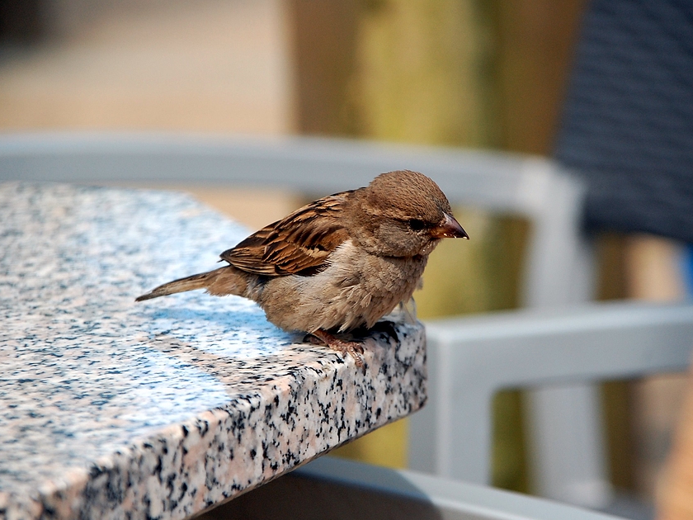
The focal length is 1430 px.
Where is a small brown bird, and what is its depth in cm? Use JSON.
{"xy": [336, 257], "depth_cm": 53.7}
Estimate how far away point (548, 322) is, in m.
0.677
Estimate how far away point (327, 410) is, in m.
0.446
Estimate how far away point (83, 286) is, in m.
0.519
